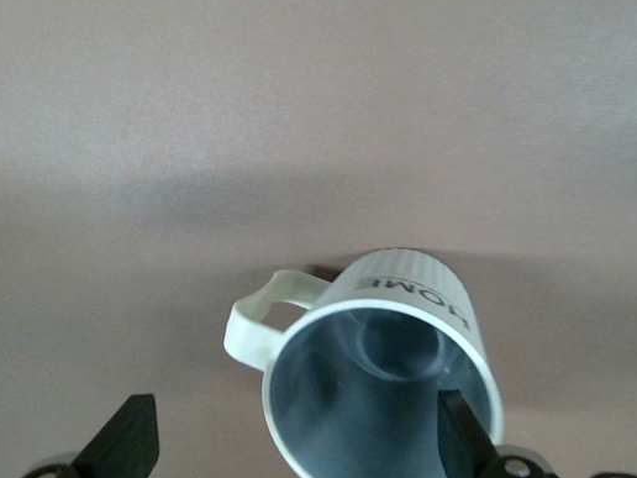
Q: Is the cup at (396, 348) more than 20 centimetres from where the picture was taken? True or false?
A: true
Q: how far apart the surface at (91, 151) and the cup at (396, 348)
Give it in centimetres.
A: 21 centimetres
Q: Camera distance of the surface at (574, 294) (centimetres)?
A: I'd estimate 23 centimetres.
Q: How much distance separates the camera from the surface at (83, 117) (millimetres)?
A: Estimated at 283 millimetres.
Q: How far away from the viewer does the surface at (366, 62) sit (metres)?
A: It's about 0.24 metres away.
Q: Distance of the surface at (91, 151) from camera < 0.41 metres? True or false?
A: true
